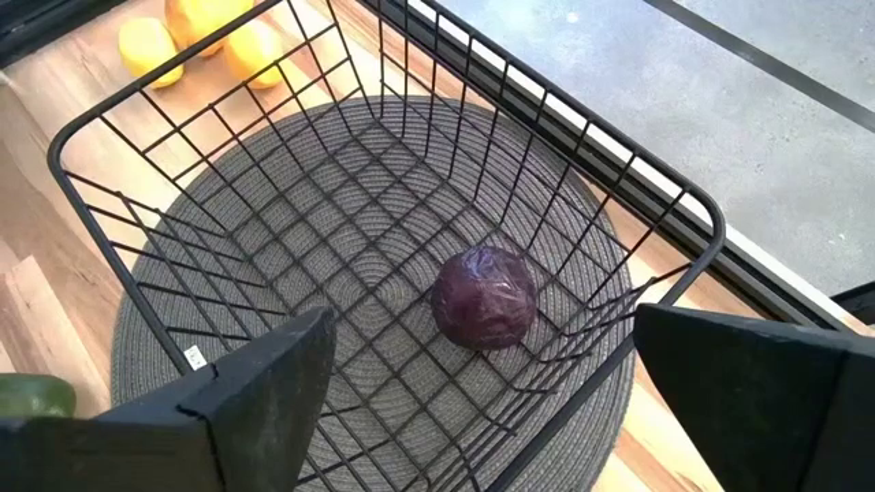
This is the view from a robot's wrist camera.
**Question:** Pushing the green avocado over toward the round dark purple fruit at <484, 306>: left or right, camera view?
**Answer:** right

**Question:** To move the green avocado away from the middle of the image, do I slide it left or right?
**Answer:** left

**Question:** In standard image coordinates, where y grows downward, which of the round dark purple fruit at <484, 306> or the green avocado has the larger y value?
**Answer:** the green avocado

